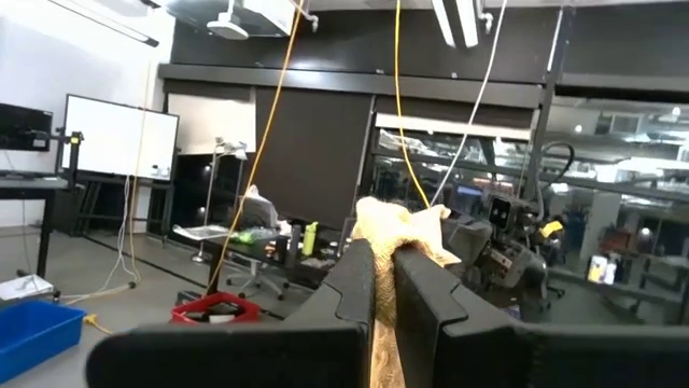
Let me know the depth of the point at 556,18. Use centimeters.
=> Close to 297.5 cm.
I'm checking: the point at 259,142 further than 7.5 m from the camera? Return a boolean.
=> false
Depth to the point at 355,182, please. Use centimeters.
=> Approximately 342.0 cm.
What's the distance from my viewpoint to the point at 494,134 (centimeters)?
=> I'd estimate 320.3 cm.
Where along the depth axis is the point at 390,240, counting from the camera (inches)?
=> 3.8 in or so.
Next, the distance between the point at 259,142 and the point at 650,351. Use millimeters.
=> Looks like 3750 mm.
